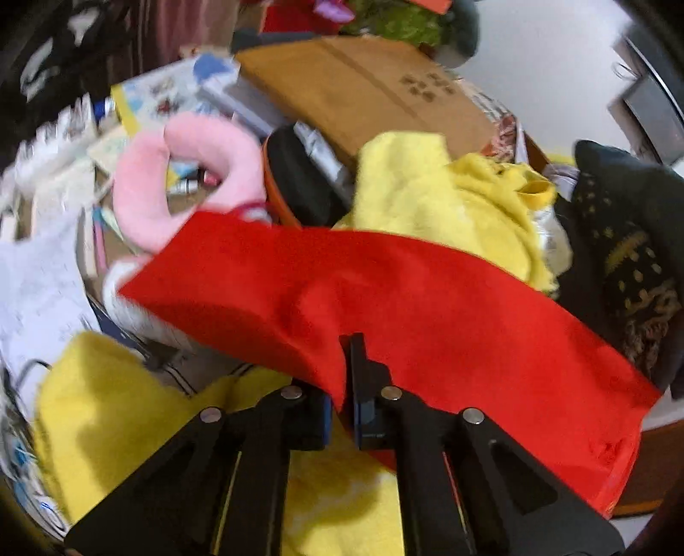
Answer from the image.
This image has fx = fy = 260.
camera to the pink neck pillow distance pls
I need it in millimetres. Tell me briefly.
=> Maybe 242 millimeters.
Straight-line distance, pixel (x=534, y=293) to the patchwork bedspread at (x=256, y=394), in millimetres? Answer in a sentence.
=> No patchwork bedspread in view, so I can't say.
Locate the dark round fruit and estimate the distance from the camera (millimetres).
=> The camera can't see the dark round fruit from here.
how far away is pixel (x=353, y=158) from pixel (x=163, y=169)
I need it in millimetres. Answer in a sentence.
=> I'd say 210 millimeters.
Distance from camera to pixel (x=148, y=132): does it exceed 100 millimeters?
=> yes
